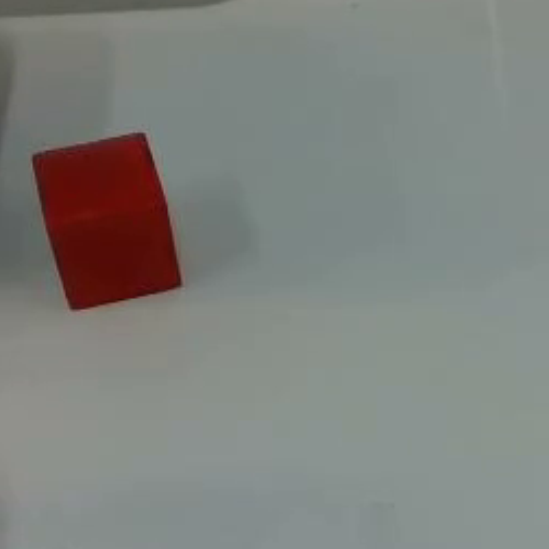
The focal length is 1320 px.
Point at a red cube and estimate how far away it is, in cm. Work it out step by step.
Position in the image: (105, 221)
Opposite edges: (89, 142), (125, 299)
Span in pixels = √((125 - 89)² + (299 - 142)²) = 161 px
True span ≈ 6.7 cm
Distance = focal length × true span / span in pixels = 1320 × 6.7 / 161 = 54.9 cm
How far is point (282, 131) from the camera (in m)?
0.643
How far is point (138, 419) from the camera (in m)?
0.525
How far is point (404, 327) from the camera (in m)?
0.551
